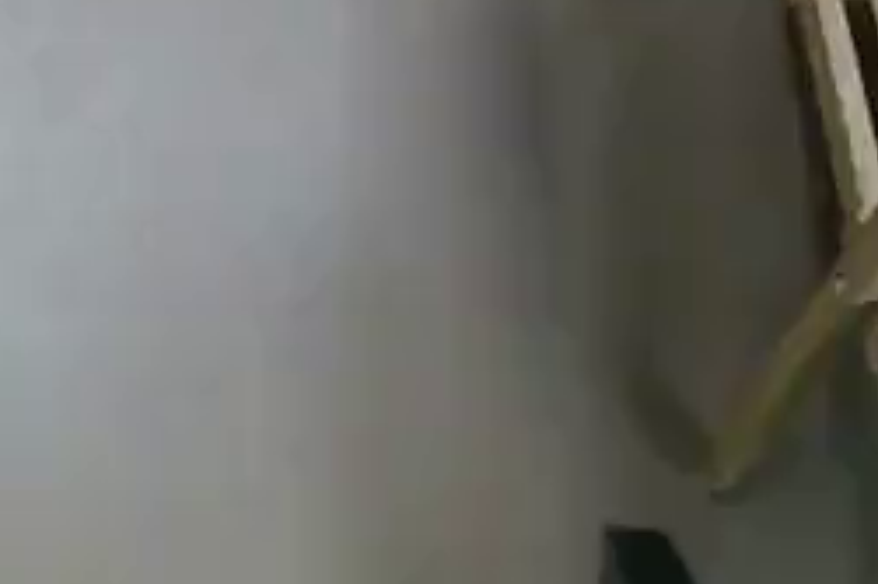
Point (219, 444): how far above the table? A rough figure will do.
0mm

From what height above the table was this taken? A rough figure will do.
579mm

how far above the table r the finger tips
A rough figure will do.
440mm

